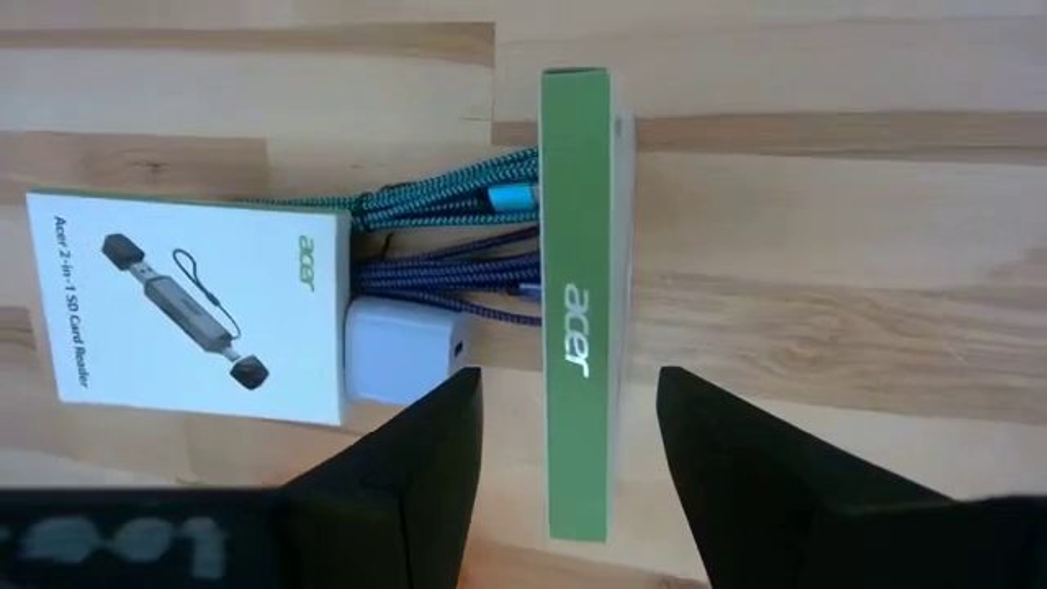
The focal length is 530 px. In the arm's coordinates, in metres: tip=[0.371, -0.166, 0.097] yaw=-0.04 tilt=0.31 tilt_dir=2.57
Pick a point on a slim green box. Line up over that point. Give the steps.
Slim green box: at (576, 295)
Going straight down, the gripper lands at: (592, 362)
Gap right in the image: about -0.004 m
Gap up in the image: about 0.017 m
Image right, in the arm's axes = (cos(yaw), sin(yaw)) = (cos(-0.04), sin(-0.04)) = (0.999, -0.040)
Image up, in the arm's axes = (-sin(yaw), cos(yaw)) = (0.040, 0.999)
Move = gap right * image right + gap up * image up = -0.004 * (0.999, -0.040) + 0.017 * (0.040, 0.999) = (-0.003, 0.017) m
Target = tip + move = (0.371, -0.166) + (-0.003, 0.017) = (0.368, -0.149) m
Length of the move = sqrt((-0.003)^2 + 0.017^2) = 0.017 m
Lined up already (within 0.02 m)? 0.017 < 0.02, so yes
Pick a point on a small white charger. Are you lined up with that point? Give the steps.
Small white charger: at (395, 350)
Going straight down, the gripper lands at: (592, 362)
Gap right in the image: about -0.087 m
Gap up in the image: about -0.020 m (measured in the arm's xy plane; from this camera angle, the point appears above the landing spot)
Image right, in the arm's axes = (cos(yaw), sin(yaw)) = (cos(-0.04), sin(-0.04)) = (0.999, -0.040)
Image up, in the arm's axes = (-sin(yaw), cos(yaw)) = (0.040, 0.999)
Move = gap right * image right + gap up * image up = -0.087 * (0.999, -0.040) + (-0.020) * (0.040, 0.999) = (-0.088, -0.017) m
Target = tip + move = (0.371, -0.166) + (-0.088, -0.017) = (0.283, -0.183) m
Length of the move = sqrt((-0.088)^2 + (-0.017)^2) = 0.090 m
Lined up (within 0.02 m)? 0.090 >= 0.02, so no
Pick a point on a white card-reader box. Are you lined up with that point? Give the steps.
White card-reader box: at (198, 311)
Going straight down, the gripper lands at: (592, 362)
Gap right in the image: about -0.156 m
Gap up in the image: about -0.002 m
Image right, in the arm's axes = (cos(yaw), sin(yaw)) = (cos(-0.04), sin(-0.04)) = (0.999, -0.040)
Image up, in the arm's axes = (-sin(yaw), cos(yaw)) = (0.040, 0.999)
Move = gap right * image right + gap up * image up = -0.156 * (0.999, -0.040) + (-0.002) * (0.040, 0.999) = (-0.156, 0.004) m
Target = tip + move = (0.371, -0.166) + (-0.156, 0.004) = (0.215, -0.162) m
Length of the move = sqrt((-0.156)^2 + 0.004^2) = 0.156 m
Lined up (within 0.02 m)? 0.156 >= 0.02, so no
